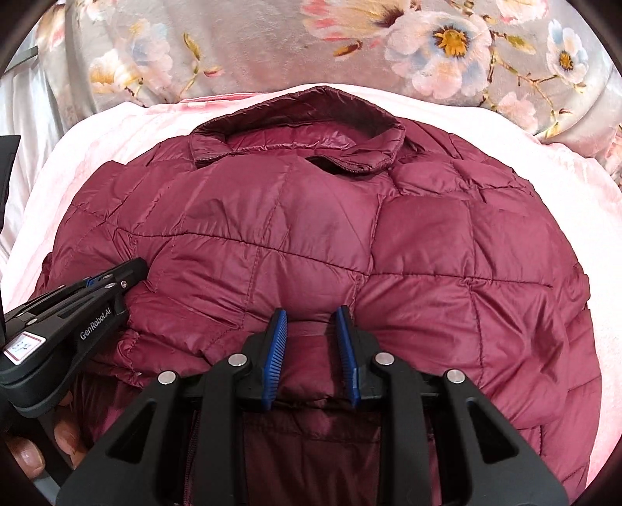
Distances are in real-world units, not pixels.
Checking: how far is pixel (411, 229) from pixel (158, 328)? 161 millimeters.
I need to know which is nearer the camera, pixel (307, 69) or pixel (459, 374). Pixel (459, 374).
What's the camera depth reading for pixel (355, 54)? 307 millimeters.
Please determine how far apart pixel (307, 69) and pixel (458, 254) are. 412 millimeters.
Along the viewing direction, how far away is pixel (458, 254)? 123 millimeters.
